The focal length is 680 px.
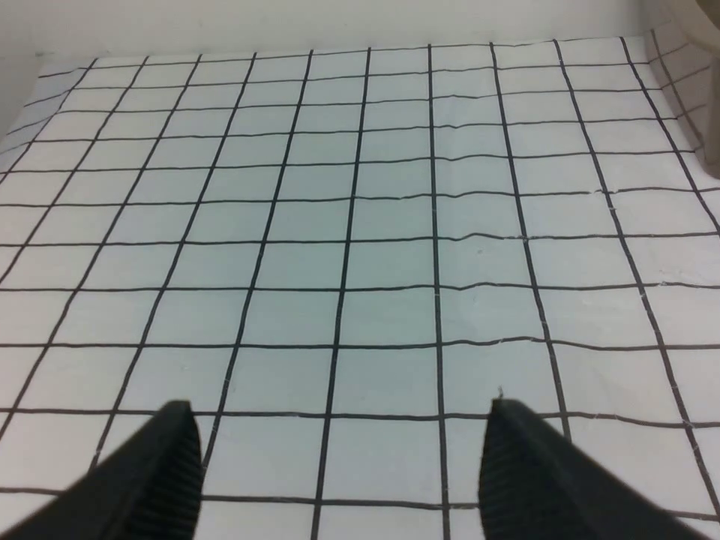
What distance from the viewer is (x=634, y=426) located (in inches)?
10.79

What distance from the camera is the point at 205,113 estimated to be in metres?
0.496

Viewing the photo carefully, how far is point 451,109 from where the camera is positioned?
476mm

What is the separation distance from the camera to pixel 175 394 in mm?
298

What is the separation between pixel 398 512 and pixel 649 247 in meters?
0.198

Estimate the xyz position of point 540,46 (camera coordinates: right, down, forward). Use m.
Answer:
(0.139, -0.174, 0.537)

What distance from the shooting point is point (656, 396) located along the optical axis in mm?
285

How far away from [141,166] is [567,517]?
41.3cm

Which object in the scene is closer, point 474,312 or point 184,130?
point 474,312

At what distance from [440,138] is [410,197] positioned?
0.222 ft

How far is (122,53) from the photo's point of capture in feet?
1.921

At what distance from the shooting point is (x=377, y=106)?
48.5 cm

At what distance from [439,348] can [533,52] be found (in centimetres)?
31.5

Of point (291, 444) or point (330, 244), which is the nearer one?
point (291, 444)

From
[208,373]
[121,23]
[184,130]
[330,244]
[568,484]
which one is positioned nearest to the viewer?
[568,484]

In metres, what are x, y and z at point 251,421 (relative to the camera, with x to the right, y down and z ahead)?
(-0.046, 0.065, 0.285)

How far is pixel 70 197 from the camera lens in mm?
421

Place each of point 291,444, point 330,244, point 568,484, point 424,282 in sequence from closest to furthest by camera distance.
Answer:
point 568,484 < point 291,444 < point 424,282 < point 330,244

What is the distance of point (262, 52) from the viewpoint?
0.569m

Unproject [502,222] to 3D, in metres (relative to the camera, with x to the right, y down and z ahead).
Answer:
(0.078, -0.026, 0.379)

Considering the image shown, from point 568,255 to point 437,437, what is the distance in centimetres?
13.3

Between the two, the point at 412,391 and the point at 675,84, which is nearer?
the point at 412,391

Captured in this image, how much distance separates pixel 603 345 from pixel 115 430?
21.6 centimetres
